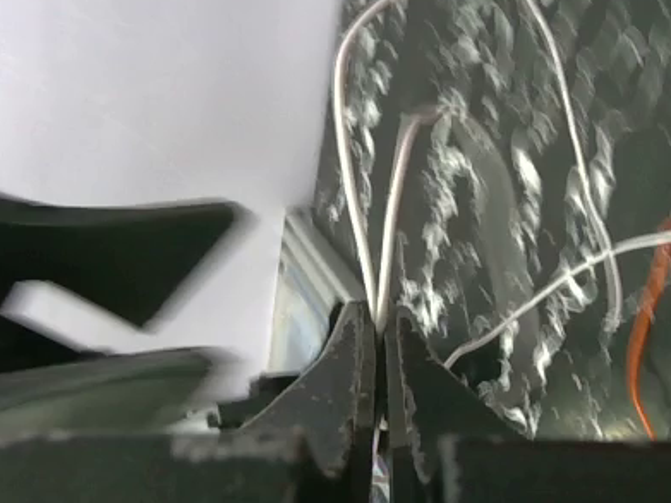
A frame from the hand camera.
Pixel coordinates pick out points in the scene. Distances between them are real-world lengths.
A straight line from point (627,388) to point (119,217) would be 0.268 m long.
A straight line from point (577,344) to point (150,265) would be 0.245 m long.
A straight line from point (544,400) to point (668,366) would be 0.101 m long.
